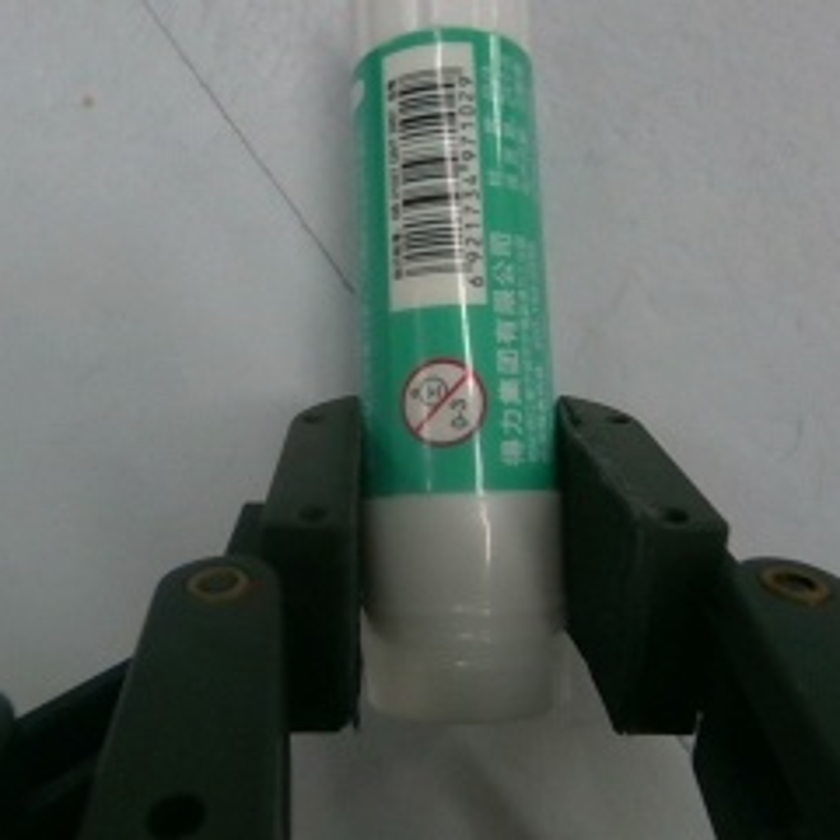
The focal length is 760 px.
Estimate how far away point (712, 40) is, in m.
0.120
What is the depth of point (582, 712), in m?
0.116
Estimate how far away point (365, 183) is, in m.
0.089
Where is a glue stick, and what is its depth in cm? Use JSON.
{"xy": [456, 358], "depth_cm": 8.2}
